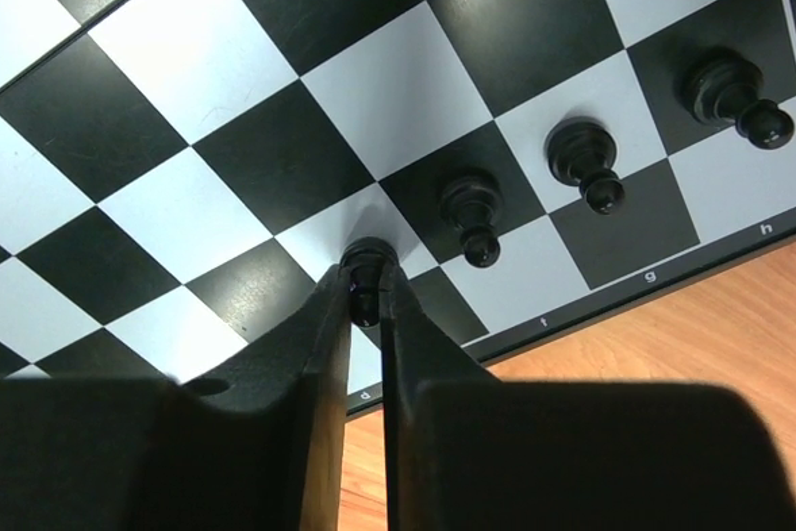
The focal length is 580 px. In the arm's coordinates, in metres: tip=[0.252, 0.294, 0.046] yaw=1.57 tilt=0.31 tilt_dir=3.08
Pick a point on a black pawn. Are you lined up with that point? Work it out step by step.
Black pawn: pixel (580, 145)
Spot straight below the gripper: (367, 279)
Offset right in the image ≈ 0.049 m
Offset up in the image ≈ 0.037 m
Image right, in the arm's axes = (cos(yaw), sin(yaw)) = (cos(1.57), sin(1.57)) = (0.001, 1.000)
Image up, in the arm's axes = (-sin(yaw), cos(yaw)) = (-1.000, 0.001)
Move = offset right × image right + offset up × image up = 0.049 × (0.001, 1.000) + 0.037 × (-1.000, 0.001) = (-0.037, 0.049) m
New position = tip + move = (0.252, 0.294) + (-0.037, 0.049) = (0.215, 0.343) m
Distance to move = √((-0.037)² + 0.049²) = 0.061 m
Lined up (within 0.02 m)? 0.061 ≥ 0.02, so no
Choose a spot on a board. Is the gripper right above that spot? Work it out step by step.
Board: pixel (222, 61)
Spot straight below the gripper: (367, 279)
Offset right in the image ≈ -0.030 m
Offset up in the image ≈ 0.056 m
Image right, in the arm's axes = (cos(yaw), sin(yaw)) = (cos(1.57), sin(1.57)) = (0.001, 1.000)
Image up, in the arm's axes = (-sin(yaw), cos(yaw)) = (-1.000, 0.001)
Move = offset right × image right + offset up × image up = -0.030 × (0.001, 1.000) + 0.056 × (-1.000, 0.001) = (-0.056, -0.030) m
New position = tip + move = (0.252, 0.294) + (-0.056, -0.030) = (0.196, 0.264) m
Distance to move = √((-0.056)² + (-0.030)²) = 0.064 m
Lined up (within 0.02 m)? 0.064 ≥ 0.02, so no
